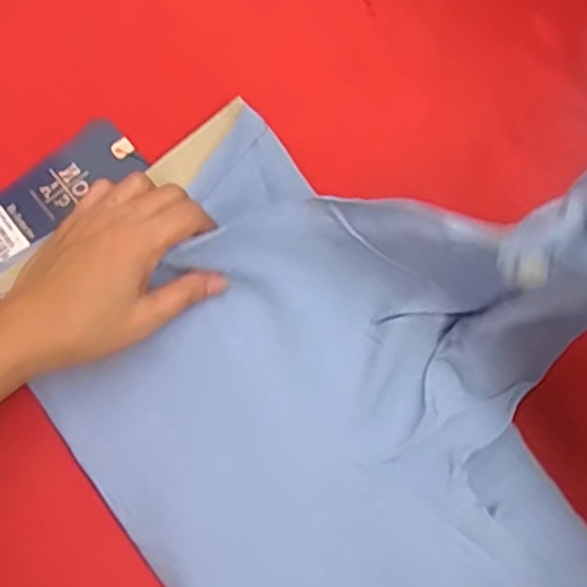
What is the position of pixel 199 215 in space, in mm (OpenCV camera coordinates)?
(-52, -43, 369)

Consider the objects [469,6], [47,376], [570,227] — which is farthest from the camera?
[469,6]

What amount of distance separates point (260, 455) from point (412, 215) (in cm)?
15.3

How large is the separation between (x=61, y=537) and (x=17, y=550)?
25 millimetres

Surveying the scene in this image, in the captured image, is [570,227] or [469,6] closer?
[570,227]

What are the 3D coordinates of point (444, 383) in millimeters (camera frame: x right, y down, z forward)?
(83, 49, 376)

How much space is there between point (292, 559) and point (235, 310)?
0.138 meters

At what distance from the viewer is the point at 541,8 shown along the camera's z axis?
1.537 ft

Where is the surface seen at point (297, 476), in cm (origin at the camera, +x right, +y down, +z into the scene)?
(0.2, 9.9, 36.8)

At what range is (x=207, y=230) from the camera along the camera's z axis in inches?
14.62

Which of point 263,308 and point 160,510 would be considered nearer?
point 160,510

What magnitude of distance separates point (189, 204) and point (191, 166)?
5.0 centimetres

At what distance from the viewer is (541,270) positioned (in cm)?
26.2

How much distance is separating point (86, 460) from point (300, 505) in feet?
0.384

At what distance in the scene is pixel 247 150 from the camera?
16.11 inches

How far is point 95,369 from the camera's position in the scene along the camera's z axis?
1.186ft

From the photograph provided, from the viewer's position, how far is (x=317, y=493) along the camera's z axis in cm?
36.8

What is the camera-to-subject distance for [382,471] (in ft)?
1.222

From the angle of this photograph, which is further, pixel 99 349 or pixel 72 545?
pixel 72 545

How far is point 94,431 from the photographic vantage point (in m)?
0.358

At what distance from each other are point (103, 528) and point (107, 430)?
0.275 feet

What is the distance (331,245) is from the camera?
1.214 ft

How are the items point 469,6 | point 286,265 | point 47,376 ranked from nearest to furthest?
point 47,376 → point 286,265 → point 469,6
